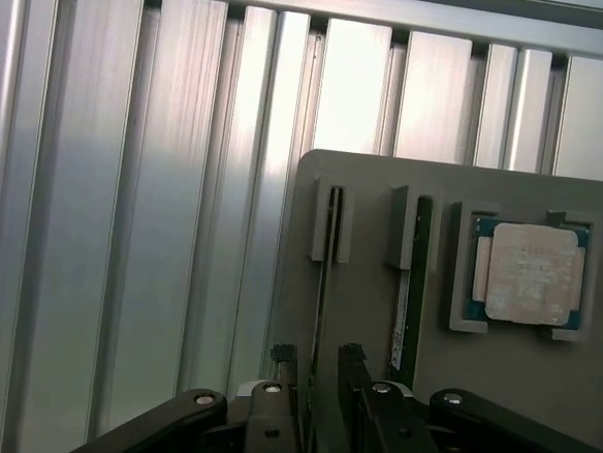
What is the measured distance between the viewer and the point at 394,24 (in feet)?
0.648

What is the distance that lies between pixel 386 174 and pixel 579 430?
0.153 metres

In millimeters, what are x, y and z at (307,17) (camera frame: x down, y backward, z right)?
(-101, -196, 3)

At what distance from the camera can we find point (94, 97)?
0.191 meters

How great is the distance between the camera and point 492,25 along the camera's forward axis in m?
0.199

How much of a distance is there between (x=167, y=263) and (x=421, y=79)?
151 mm

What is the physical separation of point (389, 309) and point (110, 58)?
177 millimetres

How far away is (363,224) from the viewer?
0.616ft

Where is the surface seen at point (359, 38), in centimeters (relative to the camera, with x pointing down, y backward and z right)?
(-9.0, -19.7, 2.8)

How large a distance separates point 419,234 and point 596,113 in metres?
0.118

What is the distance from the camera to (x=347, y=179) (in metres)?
0.188

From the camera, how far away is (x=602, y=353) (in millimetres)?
192

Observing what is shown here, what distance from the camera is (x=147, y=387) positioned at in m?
0.191

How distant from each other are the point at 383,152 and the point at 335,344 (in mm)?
94

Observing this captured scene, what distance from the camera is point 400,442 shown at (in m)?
0.080

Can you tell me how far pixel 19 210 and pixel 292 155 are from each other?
0.435ft

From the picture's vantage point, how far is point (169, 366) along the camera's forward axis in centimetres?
19.2

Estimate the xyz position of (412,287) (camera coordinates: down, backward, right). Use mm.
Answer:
(25, -171, 47)
